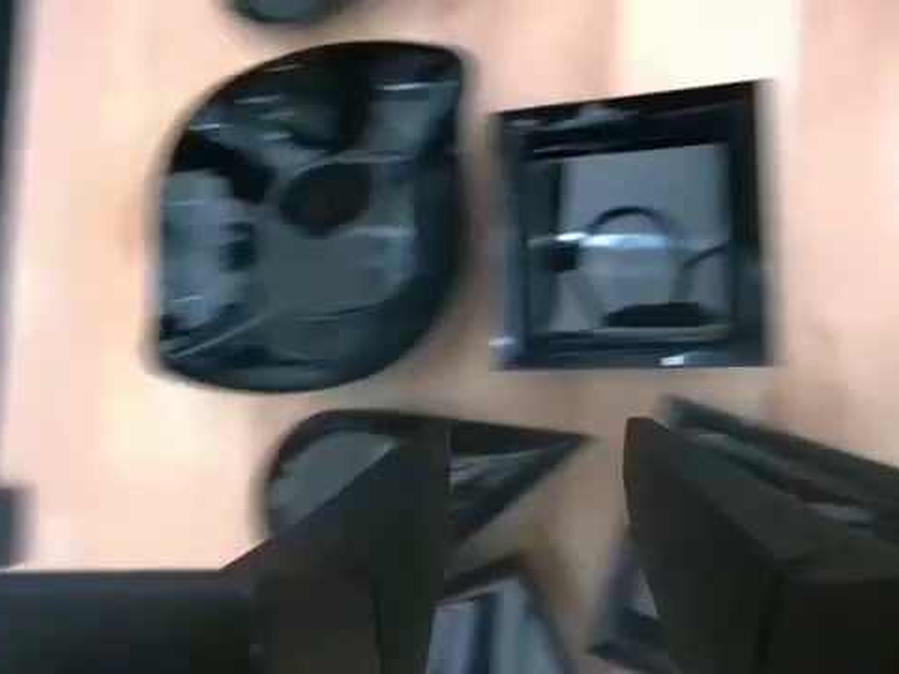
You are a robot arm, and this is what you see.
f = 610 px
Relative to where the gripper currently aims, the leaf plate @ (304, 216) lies 5.4 cm left and 3.3 cm up.
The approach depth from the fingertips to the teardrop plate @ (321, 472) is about 4.2 cm.
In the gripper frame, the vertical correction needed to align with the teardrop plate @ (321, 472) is 3.3 cm down.
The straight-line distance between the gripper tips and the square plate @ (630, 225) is 6.1 cm.
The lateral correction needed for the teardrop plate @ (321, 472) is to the left.
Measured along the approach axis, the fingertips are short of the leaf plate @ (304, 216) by 5.2 cm.
